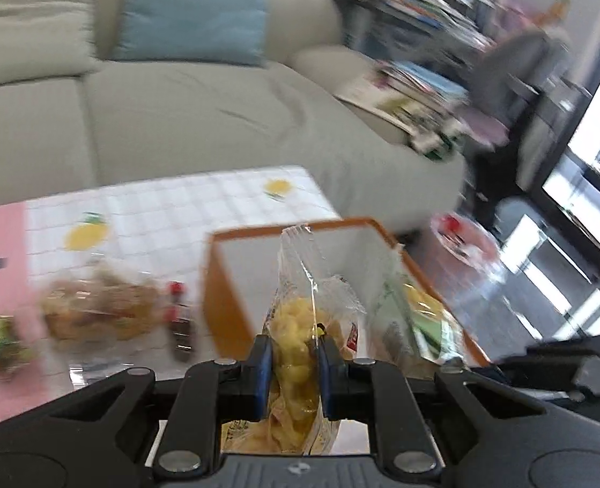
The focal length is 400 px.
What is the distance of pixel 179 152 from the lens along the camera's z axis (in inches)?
25.91

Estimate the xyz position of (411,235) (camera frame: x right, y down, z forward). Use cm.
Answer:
(32.3, -2.4, 113.0)

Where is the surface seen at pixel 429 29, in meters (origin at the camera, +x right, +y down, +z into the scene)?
(0.404, -0.670, 1.074)

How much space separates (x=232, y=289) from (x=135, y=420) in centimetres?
26.3

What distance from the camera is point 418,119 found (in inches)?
39.21

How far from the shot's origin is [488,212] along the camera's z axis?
1288 mm

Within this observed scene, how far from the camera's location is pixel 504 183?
1.21 metres

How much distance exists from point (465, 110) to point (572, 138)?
113.4 centimetres

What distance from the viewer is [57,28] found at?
728mm

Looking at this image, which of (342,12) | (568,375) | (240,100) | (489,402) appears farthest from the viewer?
(342,12)

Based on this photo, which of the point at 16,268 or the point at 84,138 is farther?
the point at 84,138

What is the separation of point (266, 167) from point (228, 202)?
0.525ft

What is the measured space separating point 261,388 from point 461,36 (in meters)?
1.25

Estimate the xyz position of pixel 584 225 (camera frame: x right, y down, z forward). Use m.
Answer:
(1.472, -0.102, 1.688)

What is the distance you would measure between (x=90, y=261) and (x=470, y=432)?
18.28 inches

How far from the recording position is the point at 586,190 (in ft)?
5.55

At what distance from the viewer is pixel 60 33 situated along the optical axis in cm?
73.5

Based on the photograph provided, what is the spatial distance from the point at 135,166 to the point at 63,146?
0.482 ft

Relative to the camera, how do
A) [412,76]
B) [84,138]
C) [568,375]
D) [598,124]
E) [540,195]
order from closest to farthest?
1. [568,375]
2. [84,138]
3. [412,76]
4. [598,124]
5. [540,195]

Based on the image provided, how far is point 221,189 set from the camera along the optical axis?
0.61 m

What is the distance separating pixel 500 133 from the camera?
1.18m

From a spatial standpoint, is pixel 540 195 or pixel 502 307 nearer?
pixel 502 307

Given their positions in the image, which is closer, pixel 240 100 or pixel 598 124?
pixel 240 100
